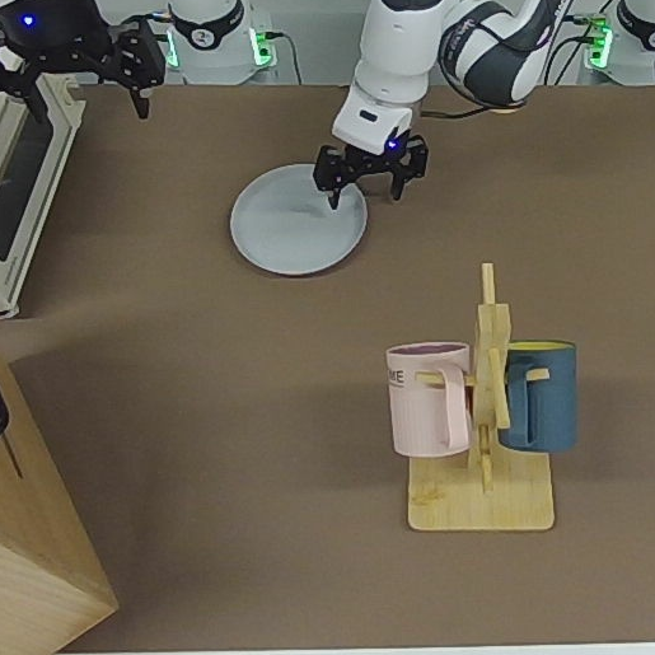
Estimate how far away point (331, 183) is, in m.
1.025
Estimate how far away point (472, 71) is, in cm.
88.4
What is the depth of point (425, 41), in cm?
84.6
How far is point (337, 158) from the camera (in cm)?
99.4
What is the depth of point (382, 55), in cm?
85.4
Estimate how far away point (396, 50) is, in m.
0.846
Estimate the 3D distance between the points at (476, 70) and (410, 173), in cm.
23.4
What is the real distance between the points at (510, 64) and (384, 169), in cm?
25.3
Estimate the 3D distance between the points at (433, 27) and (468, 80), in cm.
8.4
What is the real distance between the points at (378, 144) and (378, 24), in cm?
13.4
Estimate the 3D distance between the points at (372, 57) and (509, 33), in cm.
15.5
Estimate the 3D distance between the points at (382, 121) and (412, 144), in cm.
13.8
